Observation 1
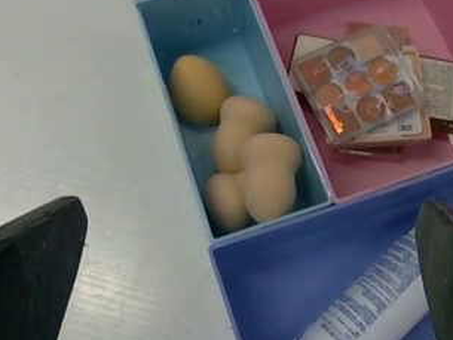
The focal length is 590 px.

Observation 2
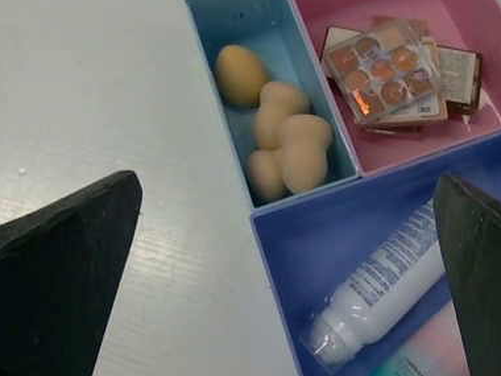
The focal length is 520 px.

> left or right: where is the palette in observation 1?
Right.
